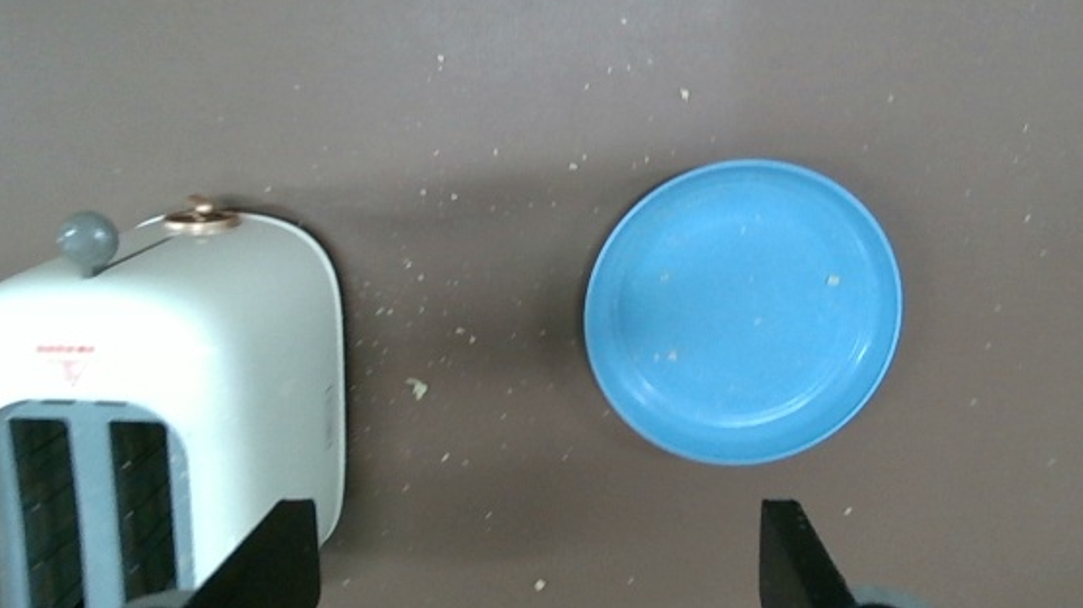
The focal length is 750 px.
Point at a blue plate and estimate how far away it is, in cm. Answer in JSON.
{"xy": [744, 308], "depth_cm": 48.5}
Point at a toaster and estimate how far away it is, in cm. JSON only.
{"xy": [154, 395], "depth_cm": 31.6}
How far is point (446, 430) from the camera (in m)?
0.50
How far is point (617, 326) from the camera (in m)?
0.48
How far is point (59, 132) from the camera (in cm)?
44.8
